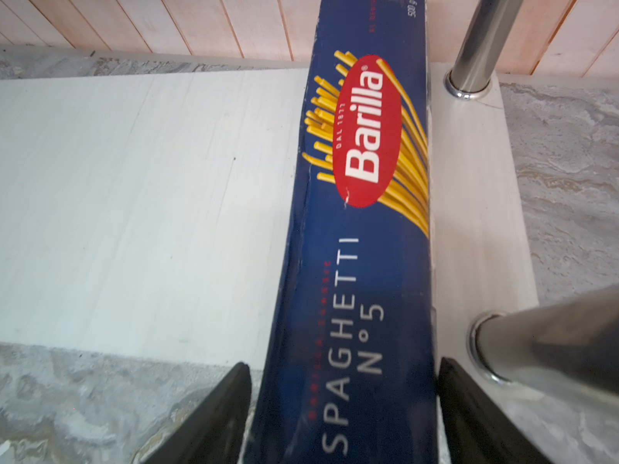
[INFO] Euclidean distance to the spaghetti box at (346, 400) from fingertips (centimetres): 1.0
